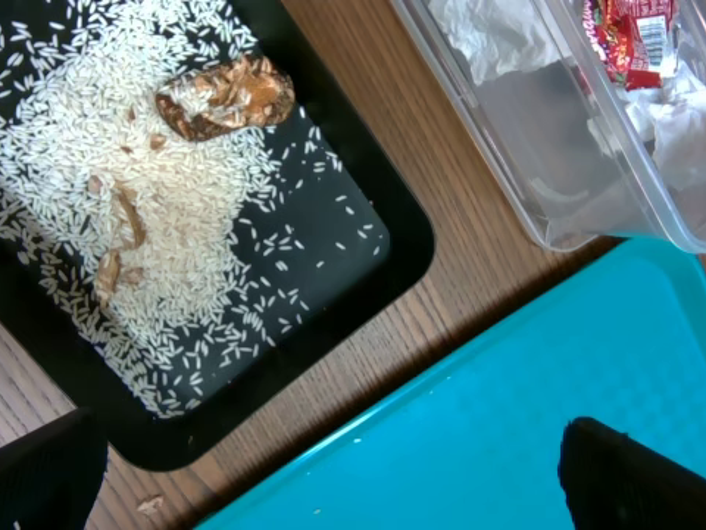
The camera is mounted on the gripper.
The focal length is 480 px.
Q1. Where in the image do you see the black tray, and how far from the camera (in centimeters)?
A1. (371, 280), 27.5 cm

